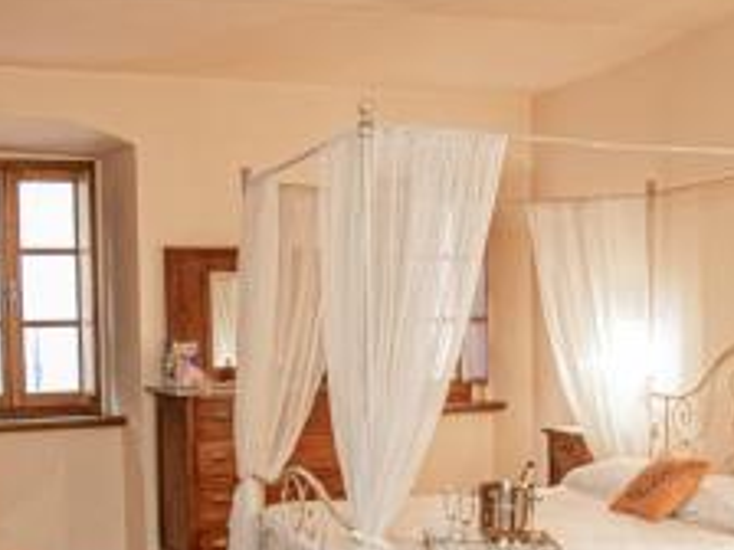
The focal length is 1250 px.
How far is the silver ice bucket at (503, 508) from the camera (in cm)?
477.7
